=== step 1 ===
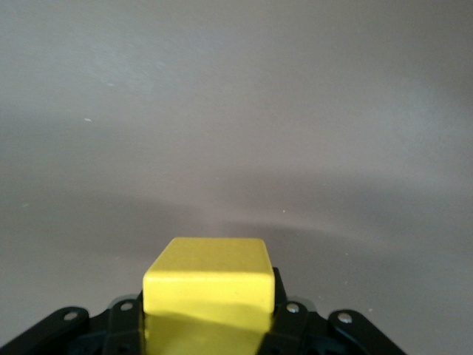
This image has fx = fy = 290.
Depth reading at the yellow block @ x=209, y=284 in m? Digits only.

0.107

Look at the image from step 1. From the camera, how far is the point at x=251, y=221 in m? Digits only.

0.241

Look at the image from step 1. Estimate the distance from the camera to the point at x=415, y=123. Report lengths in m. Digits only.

0.221

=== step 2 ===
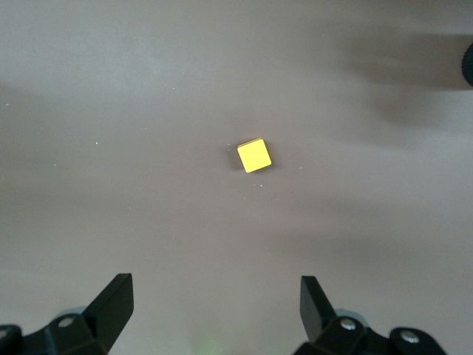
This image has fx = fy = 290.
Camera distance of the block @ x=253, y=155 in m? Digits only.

0.527

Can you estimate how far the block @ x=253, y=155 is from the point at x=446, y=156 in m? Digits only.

0.384

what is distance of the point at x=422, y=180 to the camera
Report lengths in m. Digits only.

0.570

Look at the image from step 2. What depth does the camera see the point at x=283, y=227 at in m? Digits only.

0.599

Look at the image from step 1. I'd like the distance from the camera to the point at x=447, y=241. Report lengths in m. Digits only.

0.238

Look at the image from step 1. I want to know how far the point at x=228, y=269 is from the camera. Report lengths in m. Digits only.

0.112

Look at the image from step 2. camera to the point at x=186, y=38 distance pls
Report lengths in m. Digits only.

0.528

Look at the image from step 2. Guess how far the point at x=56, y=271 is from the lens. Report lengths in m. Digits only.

0.634

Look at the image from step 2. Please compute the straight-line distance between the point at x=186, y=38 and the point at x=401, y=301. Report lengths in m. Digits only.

0.705

